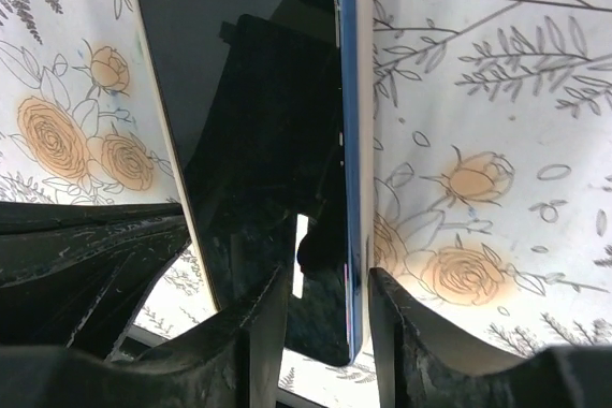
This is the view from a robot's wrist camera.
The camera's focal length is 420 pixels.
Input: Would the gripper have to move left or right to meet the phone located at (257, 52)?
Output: left
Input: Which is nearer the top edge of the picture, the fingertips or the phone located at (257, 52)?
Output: the phone located at (257, 52)
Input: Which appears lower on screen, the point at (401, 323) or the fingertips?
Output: the point at (401, 323)
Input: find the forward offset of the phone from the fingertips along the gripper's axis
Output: about 0.034 m
